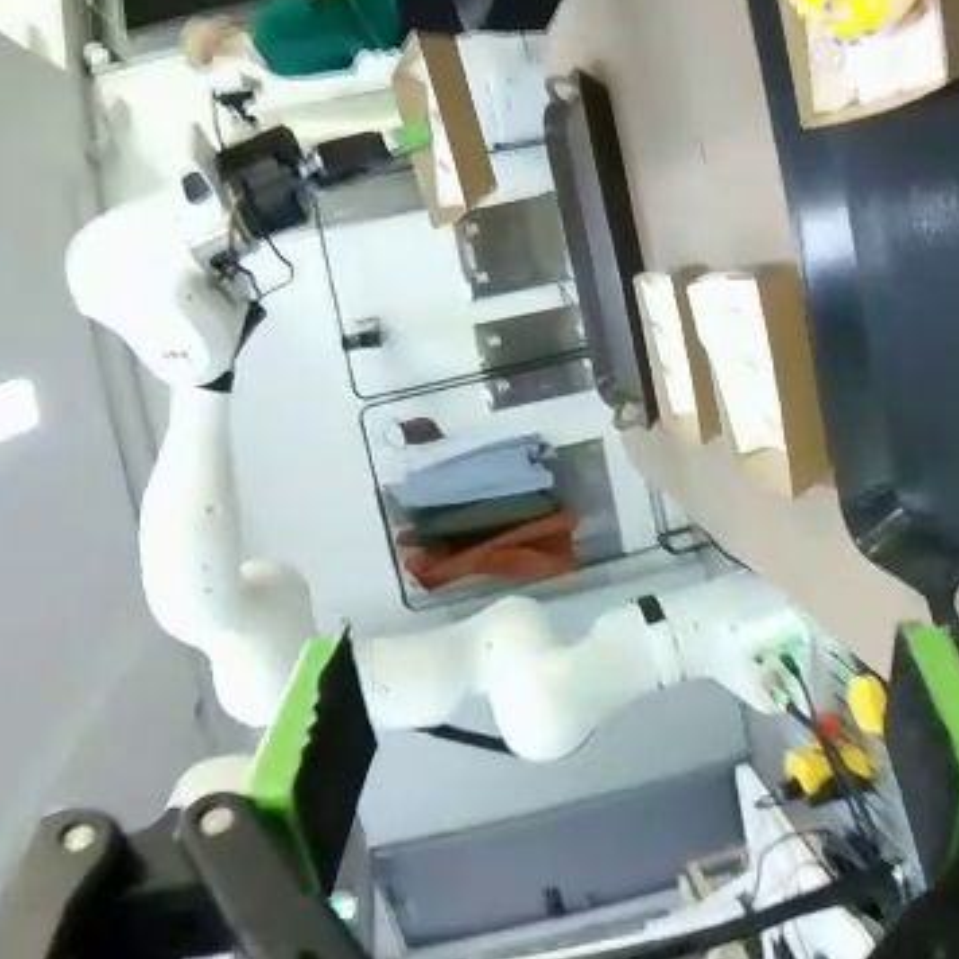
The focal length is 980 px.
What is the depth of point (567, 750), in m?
1.098
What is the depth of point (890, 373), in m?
0.484
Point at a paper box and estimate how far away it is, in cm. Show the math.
Position in the image: (752, 324)
Endpoints: (740, 272), (795, 494)
Apparent size = √((795 - 740)² + (494 - 272)²) = 229 px
True size ≈ 14.9 cm
Depth = focal length · true size / apparent size = 980 · 14.9 / 229 = 63.8 cm
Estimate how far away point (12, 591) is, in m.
2.619
